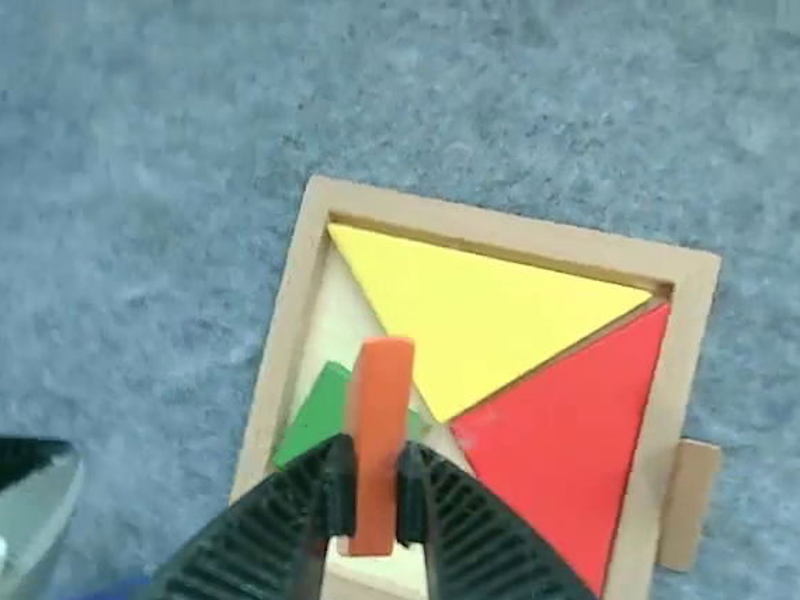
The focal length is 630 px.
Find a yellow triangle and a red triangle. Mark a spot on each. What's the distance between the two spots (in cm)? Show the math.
Yellow triangle: at (486, 319), depth: about 17.8 cm
Red triangle: at (552, 443), depth: about 17.1 cm
Offset in the image plane: about 3.8 cm
Depth offset = 17.8 - 17.1 = 0.7 cm
Straight-line distance = sqrt(offset in the image plane^2 + depth offset^2) = sqrt(3.8^2 + 0.7^2) = 3.9 cm
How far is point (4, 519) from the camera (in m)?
0.15
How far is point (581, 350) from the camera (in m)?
0.17
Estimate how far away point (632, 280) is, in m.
0.17
